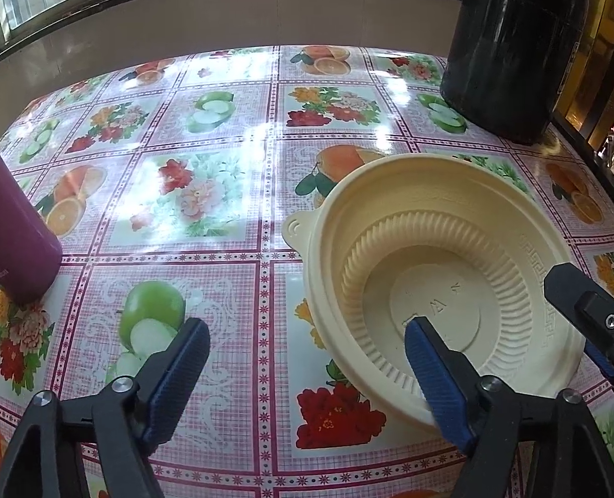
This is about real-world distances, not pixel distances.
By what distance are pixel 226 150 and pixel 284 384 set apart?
0.185 metres

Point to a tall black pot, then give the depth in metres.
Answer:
(512, 35), 0.194 metres

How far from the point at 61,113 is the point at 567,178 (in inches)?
25.07

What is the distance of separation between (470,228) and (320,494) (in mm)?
164

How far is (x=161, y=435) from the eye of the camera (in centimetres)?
6.4

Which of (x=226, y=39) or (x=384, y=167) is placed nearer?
(x=384, y=167)

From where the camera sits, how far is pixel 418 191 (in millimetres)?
165

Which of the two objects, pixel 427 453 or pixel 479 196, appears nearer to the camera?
pixel 427 453

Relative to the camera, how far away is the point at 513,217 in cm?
15.1

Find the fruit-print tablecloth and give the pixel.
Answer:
(201, 221)

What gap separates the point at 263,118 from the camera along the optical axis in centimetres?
26.5

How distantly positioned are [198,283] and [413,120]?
0.808 feet

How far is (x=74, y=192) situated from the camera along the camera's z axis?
210 mm

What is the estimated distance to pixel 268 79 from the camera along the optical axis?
1.049 ft

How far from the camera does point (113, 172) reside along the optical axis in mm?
224

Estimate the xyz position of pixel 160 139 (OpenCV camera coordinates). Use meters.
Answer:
(-0.136, -0.101, 0.251)

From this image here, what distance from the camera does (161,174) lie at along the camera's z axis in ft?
0.725

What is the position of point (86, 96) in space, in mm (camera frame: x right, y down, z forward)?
(-309, -210, 311)

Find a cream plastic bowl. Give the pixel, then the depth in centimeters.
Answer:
[427,271], 16.8 centimeters

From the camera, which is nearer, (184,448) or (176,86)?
(184,448)
